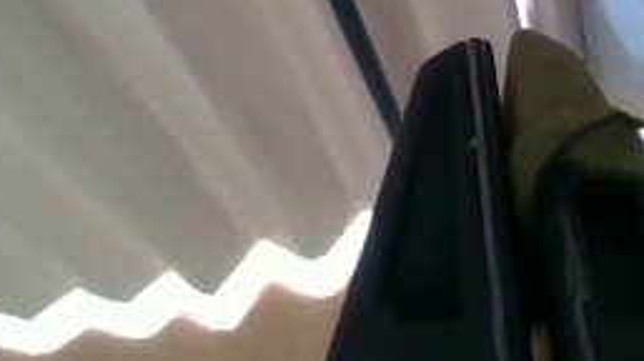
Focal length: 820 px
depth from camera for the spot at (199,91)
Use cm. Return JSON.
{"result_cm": 93.2}

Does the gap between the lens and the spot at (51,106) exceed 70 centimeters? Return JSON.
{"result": true}

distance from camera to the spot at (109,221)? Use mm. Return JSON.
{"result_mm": 1157}

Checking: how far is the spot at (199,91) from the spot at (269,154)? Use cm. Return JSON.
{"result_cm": 14.2}

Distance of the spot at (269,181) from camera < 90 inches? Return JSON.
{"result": true}

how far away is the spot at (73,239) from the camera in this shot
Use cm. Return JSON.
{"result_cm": 119.0}

